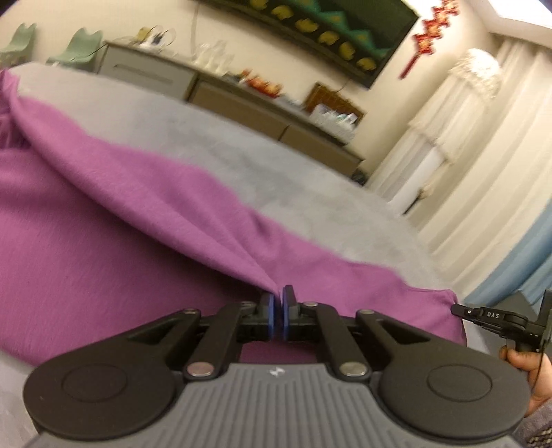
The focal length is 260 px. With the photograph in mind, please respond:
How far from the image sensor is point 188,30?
3.899ft

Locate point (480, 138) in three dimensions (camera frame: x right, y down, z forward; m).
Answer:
(1.478, -0.712, 1.372)

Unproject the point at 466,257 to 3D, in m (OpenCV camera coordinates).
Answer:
(1.276, 0.154, 1.417)

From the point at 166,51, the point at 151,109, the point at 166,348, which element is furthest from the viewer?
the point at 166,51

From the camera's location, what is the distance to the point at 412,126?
62.19 inches

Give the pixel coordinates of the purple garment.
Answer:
[103, 214]

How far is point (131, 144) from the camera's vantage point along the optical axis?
293mm

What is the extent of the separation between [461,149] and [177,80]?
1926 millimetres

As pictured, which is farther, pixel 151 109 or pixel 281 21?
pixel 281 21

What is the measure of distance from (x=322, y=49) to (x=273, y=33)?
0.328 meters

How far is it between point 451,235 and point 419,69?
1295 millimetres

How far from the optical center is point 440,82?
1.547 m

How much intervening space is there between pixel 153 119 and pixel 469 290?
6.152 ft

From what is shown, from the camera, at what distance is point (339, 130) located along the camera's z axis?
4.745 ft

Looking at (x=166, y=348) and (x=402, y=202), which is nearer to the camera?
(x=166, y=348)

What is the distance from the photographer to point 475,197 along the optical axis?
4.620 feet

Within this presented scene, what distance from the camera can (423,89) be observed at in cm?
159.1

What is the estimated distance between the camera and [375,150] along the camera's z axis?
1915 millimetres
